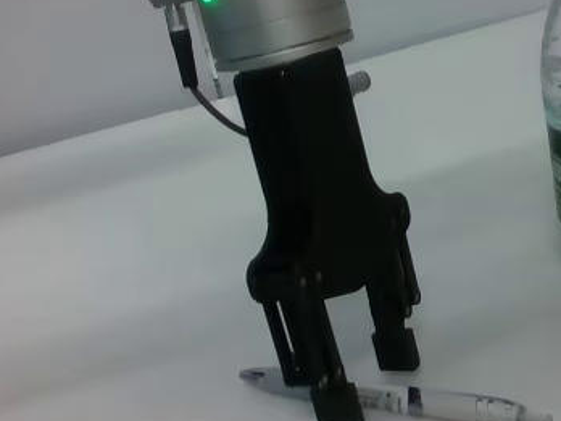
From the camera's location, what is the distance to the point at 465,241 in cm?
54.7

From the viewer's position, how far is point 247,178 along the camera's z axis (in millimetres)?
698

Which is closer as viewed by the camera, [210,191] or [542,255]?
[542,255]

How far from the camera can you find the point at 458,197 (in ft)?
1.955

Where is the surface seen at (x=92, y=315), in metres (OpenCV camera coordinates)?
(-0.105, 0.059, 0.569)

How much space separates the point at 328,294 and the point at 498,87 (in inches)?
16.25

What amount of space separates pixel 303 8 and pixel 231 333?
0.219 metres

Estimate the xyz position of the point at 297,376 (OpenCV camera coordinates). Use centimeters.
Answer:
(0.7, 6.9, 41.1)

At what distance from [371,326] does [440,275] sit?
0.180 feet

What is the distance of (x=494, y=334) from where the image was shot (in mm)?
462

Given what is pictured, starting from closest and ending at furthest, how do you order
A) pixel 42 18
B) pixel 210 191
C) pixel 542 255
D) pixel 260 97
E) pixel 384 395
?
1. pixel 260 97
2. pixel 384 395
3. pixel 542 255
4. pixel 210 191
5. pixel 42 18

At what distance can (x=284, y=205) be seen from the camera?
38.4 centimetres

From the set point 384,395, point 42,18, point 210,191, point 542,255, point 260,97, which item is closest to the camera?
point 260,97

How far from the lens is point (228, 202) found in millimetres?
668

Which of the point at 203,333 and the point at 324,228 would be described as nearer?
the point at 324,228

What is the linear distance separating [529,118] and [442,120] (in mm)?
66

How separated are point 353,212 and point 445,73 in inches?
17.50

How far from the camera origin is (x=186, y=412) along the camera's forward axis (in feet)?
1.532

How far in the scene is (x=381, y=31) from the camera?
88.6 cm

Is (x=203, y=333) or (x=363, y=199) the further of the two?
(x=203, y=333)

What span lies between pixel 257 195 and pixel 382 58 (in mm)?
263

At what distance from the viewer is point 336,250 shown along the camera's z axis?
385mm

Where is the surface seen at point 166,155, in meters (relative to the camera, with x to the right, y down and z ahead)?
(-0.088, -0.043, 0.772)
